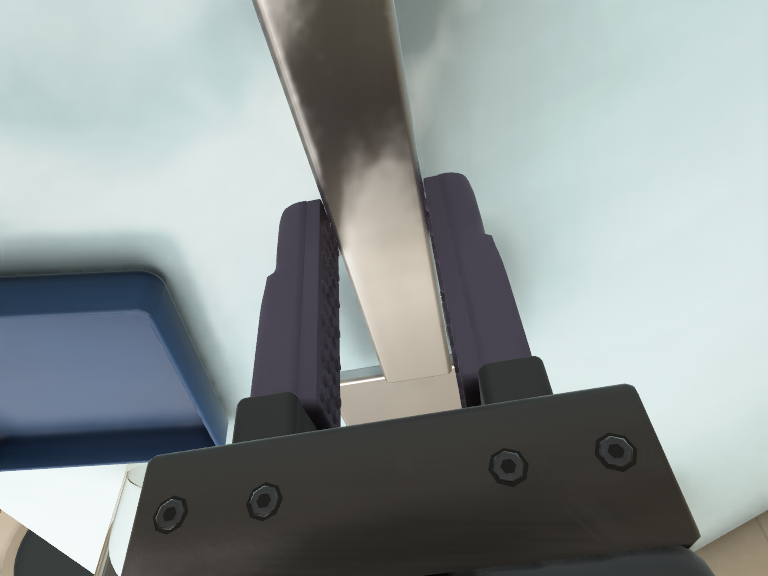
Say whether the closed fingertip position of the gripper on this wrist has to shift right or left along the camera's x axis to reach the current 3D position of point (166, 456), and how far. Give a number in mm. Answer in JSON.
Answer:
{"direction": "left", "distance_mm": 30}

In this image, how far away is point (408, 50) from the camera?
0.146 m

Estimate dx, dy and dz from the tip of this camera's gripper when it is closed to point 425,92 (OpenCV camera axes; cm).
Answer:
(1.4, -4.0, 2.7)

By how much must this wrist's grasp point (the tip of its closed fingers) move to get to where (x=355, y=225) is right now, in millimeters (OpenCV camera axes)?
(-6, 3, -3)

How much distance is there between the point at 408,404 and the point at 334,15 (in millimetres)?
148

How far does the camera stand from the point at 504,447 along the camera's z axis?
66mm

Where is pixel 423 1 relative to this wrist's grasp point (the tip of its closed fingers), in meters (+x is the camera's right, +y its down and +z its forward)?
(0.012, -0.057, 0.008)

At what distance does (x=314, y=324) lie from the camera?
0.324 feet

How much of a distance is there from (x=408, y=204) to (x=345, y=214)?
0.015 metres

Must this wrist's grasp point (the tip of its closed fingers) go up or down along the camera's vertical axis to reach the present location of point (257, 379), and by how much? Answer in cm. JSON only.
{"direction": "down", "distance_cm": 3.5}

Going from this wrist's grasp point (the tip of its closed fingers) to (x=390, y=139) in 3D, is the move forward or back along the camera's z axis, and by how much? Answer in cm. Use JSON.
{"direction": "back", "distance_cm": 2.0}

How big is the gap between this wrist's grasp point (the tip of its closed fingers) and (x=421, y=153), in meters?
0.052

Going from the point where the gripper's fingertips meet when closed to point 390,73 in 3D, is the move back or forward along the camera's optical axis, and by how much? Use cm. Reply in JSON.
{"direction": "back", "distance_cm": 3.1}

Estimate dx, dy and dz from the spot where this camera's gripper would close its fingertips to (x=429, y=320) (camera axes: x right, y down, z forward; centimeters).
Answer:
(1.5, 2.8, 2.8)

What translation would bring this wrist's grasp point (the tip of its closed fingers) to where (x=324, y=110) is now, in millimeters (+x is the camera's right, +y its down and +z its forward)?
(-10, -17, -26)

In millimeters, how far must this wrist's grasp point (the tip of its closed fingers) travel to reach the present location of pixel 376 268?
16

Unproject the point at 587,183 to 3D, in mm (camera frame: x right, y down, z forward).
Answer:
(73, -38, 186)

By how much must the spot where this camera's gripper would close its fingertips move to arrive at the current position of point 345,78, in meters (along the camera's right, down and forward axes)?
(-0.006, -0.021, -0.030)

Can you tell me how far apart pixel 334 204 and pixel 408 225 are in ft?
0.063

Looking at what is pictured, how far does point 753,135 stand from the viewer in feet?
0.577
